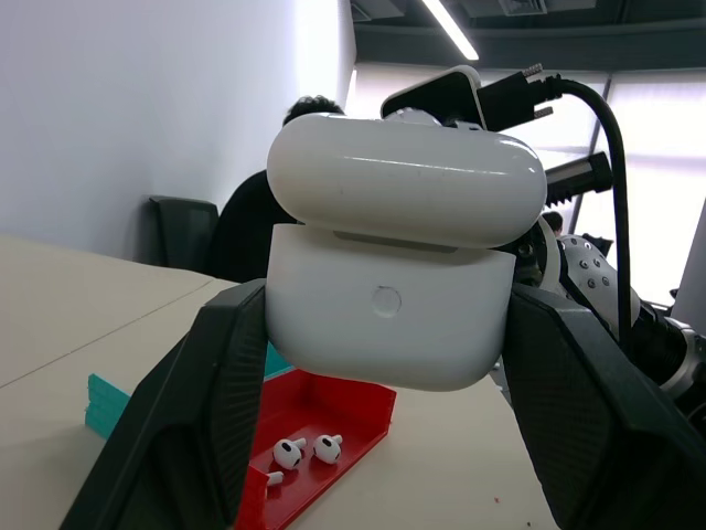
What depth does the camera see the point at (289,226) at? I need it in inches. 3.6 inches
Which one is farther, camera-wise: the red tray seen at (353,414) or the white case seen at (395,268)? The red tray
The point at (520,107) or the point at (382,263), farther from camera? The point at (520,107)
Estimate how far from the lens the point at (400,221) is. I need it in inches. 3.2 inches
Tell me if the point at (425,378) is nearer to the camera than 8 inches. Yes
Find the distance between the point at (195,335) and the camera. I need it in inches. 2.9 inches
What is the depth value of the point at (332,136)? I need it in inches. 3.2 inches
